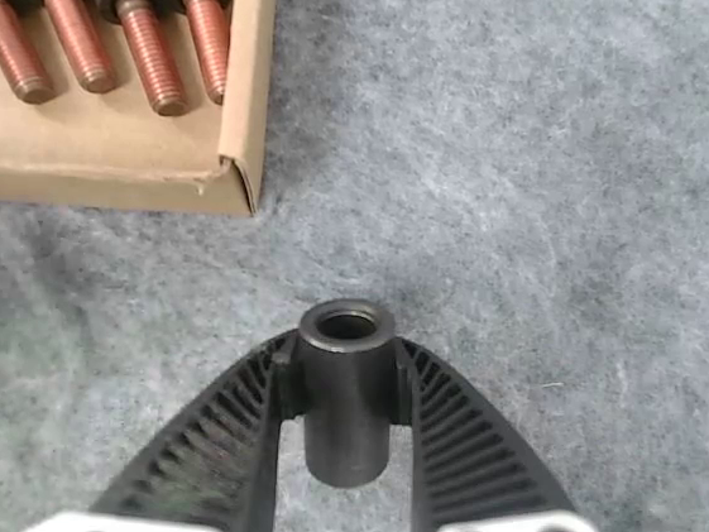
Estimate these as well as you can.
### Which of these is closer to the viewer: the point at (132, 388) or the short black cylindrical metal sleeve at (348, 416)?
the short black cylindrical metal sleeve at (348, 416)

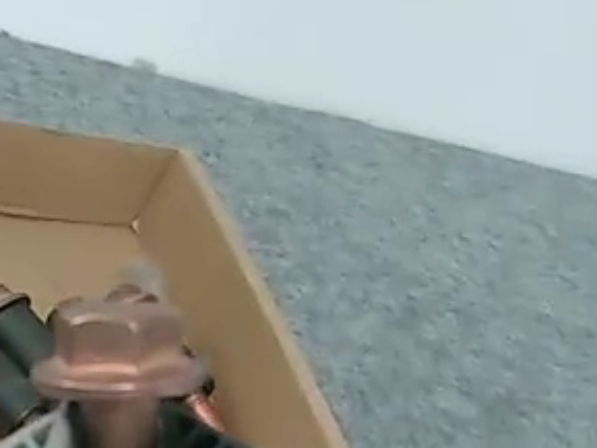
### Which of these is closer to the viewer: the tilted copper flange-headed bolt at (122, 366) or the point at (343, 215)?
the tilted copper flange-headed bolt at (122, 366)

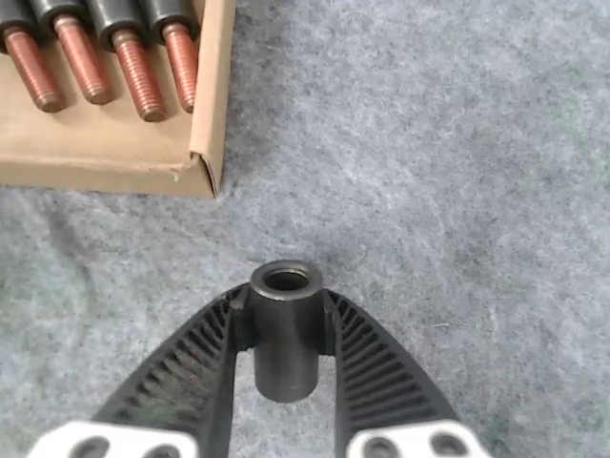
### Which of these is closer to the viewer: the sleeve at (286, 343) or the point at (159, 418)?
the point at (159, 418)

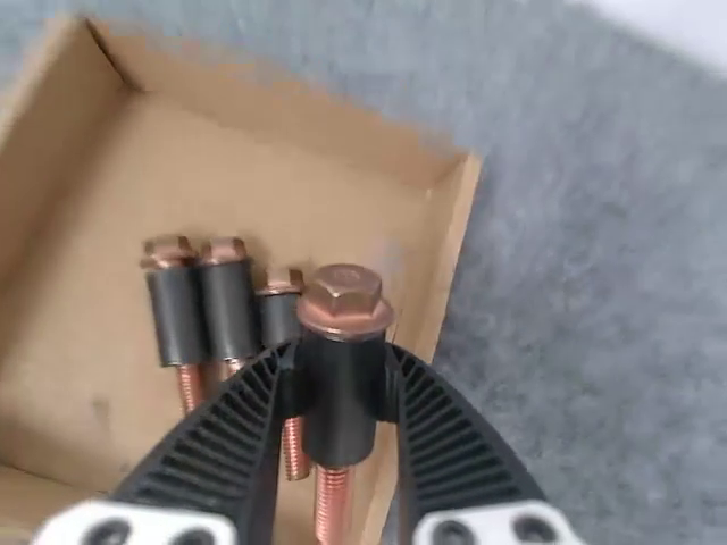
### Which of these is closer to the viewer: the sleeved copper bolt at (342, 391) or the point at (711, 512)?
the sleeved copper bolt at (342, 391)

